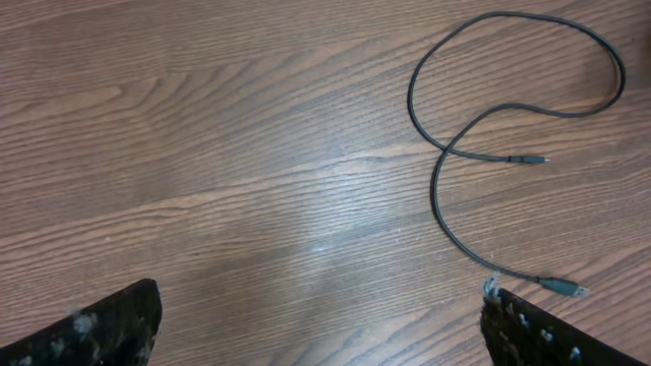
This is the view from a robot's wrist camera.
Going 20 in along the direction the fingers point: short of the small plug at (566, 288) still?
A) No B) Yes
A

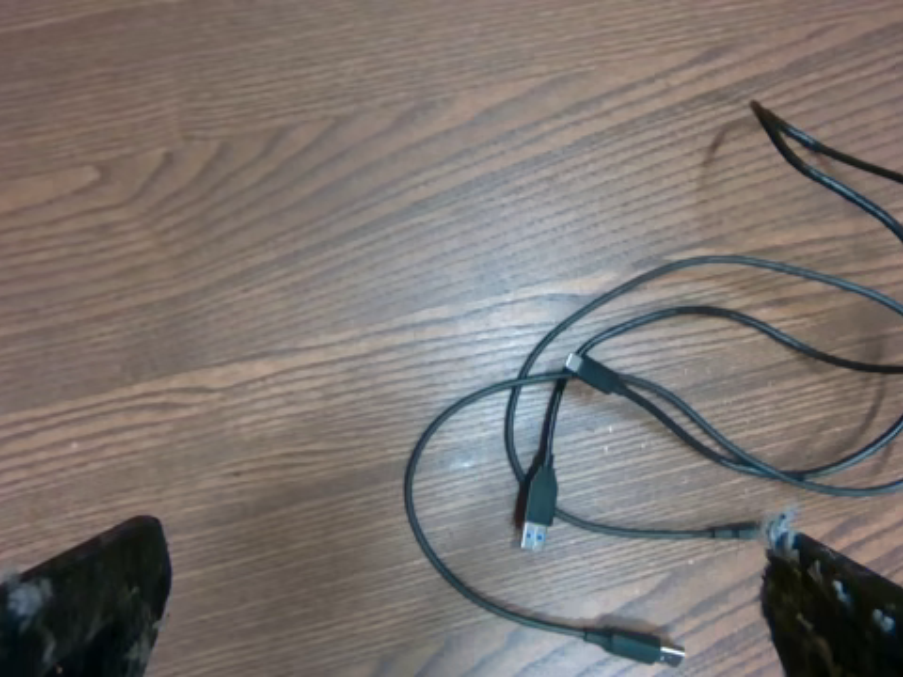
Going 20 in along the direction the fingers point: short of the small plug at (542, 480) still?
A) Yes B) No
B

